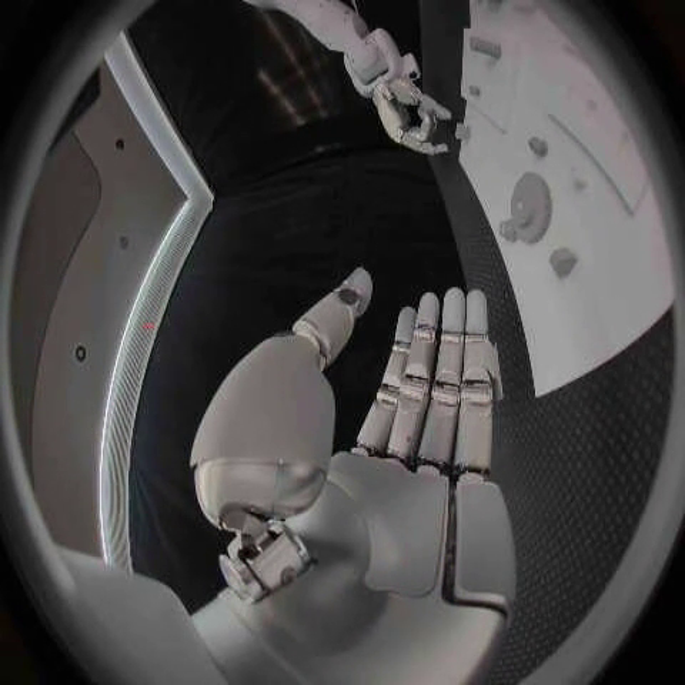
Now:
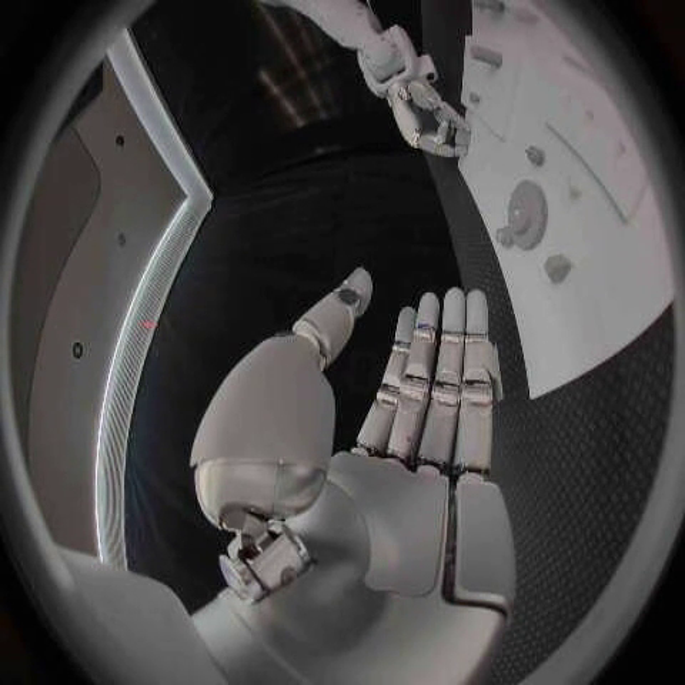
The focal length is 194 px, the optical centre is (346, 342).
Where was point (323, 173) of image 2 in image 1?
[323, 172]
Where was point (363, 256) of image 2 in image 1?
[363, 255]
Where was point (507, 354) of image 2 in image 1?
[511, 351]
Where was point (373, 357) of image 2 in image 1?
[374, 356]
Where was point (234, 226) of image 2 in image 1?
[235, 226]
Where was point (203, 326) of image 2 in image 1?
[204, 327]
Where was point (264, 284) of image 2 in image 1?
[265, 284]
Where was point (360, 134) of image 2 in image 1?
[360, 132]
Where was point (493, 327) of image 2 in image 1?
[496, 324]
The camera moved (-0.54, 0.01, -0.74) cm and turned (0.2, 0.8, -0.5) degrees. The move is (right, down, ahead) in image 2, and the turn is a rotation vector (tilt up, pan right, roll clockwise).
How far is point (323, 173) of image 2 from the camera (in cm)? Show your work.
In image 1: (323, 172)
Lens distortion: too large to triangulate
Estimated depth ≈ 118.3 cm
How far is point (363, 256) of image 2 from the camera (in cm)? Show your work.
In image 1: (363, 255)
Lens distortion: too large to triangulate
Estimated depth ≈ 84.0 cm
